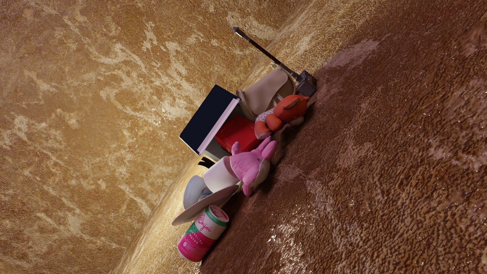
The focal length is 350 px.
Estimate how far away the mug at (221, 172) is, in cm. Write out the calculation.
Edge pixels: (204, 182), (232, 169)
Physical size across the view ≈ 9.8 cm
Size in the image = √((232 − 204)² + (182 − 169)²) = 31 px
Distance from the camera = focal length × physical size / size in the image = 350 × 9.8 / 31 = 110.6 cm
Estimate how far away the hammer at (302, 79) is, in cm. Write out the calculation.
Edge pixels: (232, 28), (316, 90)
Physical size across the view ≈ 33.2 cm
Size in the image = √((316 − 232)² + (90 − 28)²) = 104 px
Distance from the camera = focal length × physical size / size in the image = 350 × 33.2 / 104 = 111.7 cm
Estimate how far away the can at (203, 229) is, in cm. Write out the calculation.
Edge pixels: (222, 209), (183, 258)
Physical size across the view ≈ 18.6 cm
Size in the image = √((222 − 183)² + (258 − 209)²) = 63 px
Distance from the camera = focal length × physical size / size in the image = 350 × 18.6 / 63 = 103.3 cm
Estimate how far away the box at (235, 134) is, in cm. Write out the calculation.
Edge pixels: (223, 149), (253, 123)
Physical size across the view ≈ 13.6 cm
Size in the image = √((253 − 223)² + (149 − 123)²) = 40 px
Distance from the camera = focal length × physical size / size in the image = 350 × 13.6 / 40 = 119.0 cm
